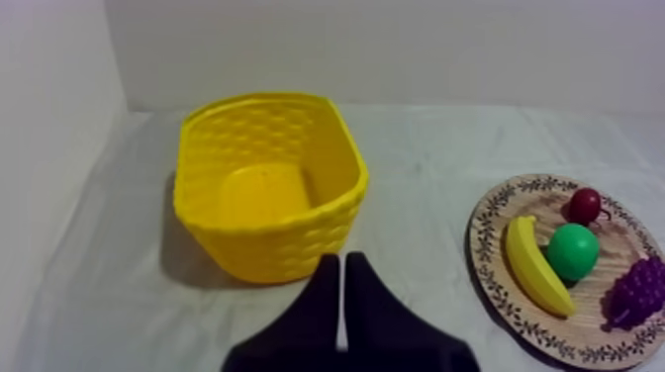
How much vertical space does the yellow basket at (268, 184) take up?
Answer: I'd say 11.4 cm.
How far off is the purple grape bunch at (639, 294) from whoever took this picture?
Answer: About 32.2 cm from the camera.
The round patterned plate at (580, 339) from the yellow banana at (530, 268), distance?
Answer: They're about 10.5 cm apart.
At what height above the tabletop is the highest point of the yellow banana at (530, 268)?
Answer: It reaches 4.2 cm.
